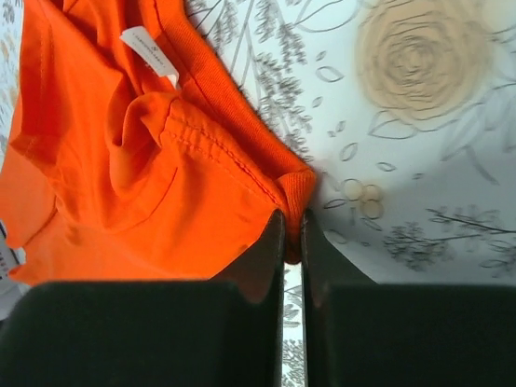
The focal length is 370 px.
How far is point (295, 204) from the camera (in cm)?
14.1
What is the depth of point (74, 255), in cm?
34.7
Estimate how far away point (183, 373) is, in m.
0.029
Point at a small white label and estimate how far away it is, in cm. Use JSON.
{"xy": [137, 37], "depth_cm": 16.2}
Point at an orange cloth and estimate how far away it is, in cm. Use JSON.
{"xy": [135, 179], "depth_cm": 20.6}
